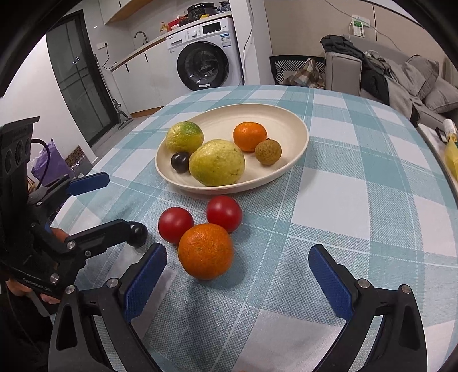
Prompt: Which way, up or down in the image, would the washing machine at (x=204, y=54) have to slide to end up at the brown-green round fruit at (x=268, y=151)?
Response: down

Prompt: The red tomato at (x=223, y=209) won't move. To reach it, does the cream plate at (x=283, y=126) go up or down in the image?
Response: down

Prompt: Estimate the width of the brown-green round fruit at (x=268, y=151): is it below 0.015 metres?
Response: no

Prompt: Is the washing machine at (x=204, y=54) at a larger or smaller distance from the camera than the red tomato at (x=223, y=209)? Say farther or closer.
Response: farther

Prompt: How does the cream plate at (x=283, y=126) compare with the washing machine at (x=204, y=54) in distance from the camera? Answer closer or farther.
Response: closer

